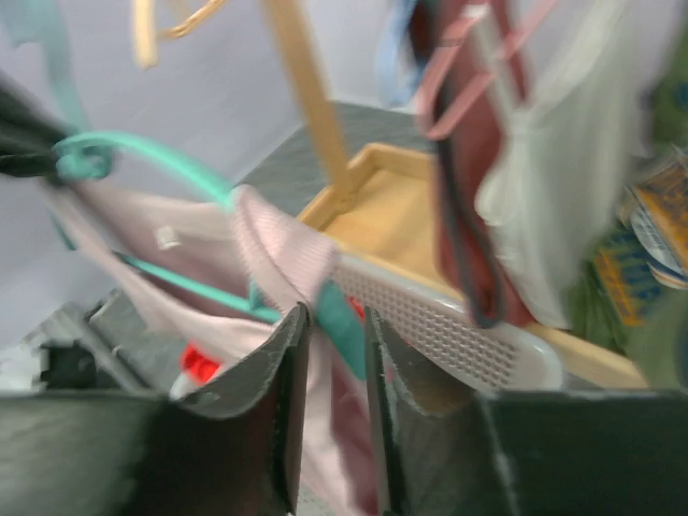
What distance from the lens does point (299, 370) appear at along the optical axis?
11.5cm

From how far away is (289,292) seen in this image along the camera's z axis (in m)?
0.151

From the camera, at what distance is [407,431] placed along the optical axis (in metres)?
0.062

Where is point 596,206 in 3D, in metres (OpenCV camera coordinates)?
(0.278, -0.057, 0.456)

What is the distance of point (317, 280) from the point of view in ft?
0.493

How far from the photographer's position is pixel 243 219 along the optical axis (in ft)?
0.541

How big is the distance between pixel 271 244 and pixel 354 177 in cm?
59.3

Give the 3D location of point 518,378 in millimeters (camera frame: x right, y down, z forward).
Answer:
(179, 122, 423)

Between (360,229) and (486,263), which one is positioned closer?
(486,263)

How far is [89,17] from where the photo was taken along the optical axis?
65.8 cm

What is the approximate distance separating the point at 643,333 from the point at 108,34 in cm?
83.7

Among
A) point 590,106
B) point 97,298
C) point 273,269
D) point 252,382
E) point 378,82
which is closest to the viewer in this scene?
point 252,382

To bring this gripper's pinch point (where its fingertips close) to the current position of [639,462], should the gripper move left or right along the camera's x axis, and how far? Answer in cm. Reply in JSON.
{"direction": "right", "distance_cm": 2.4}

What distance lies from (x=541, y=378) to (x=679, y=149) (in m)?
0.274

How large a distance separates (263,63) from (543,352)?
2.704 feet

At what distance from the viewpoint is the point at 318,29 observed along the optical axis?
898mm

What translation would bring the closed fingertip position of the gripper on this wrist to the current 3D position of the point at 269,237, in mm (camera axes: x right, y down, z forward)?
(-26, -29, 13)

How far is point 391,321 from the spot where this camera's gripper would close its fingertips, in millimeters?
392

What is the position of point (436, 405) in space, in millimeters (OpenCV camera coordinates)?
(15, 24, 67)

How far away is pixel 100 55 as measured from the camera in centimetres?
68.5

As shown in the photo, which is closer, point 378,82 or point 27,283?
point 27,283

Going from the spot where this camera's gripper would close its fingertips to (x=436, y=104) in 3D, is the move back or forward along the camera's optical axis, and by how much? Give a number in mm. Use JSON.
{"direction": "forward", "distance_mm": 95}

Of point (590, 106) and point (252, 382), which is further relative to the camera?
point (590, 106)

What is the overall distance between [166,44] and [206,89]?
11.0cm

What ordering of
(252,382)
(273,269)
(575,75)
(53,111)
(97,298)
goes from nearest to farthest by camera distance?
(252,382) → (273,269) → (575,75) → (53,111) → (97,298)

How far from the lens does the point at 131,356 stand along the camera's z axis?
2.186 feet

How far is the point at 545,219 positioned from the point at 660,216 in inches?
6.10
